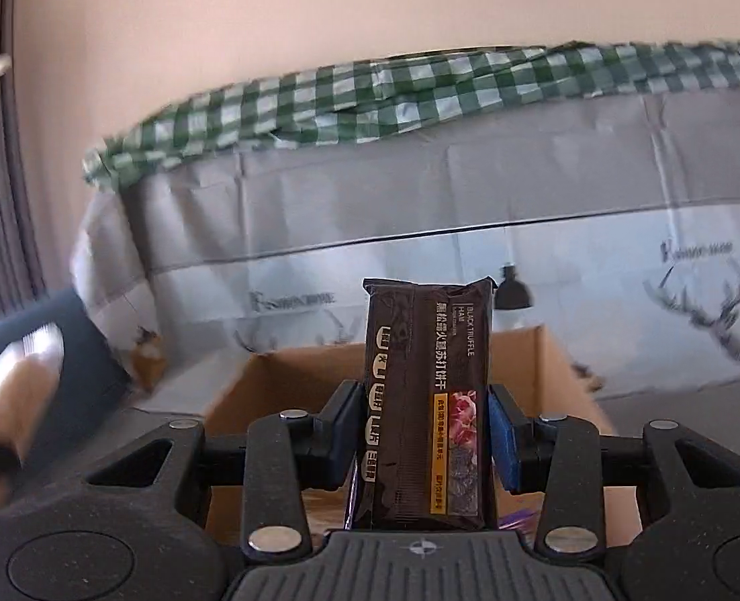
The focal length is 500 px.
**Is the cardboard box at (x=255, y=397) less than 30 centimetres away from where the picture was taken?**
Nope

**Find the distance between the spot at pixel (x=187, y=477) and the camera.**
About 7.7 centimetres

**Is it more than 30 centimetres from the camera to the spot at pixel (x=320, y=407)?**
Yep

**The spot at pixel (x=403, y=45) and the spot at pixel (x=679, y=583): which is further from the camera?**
The spot at pixel (x=403, y=45)

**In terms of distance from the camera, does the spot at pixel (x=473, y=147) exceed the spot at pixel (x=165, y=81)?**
Nope

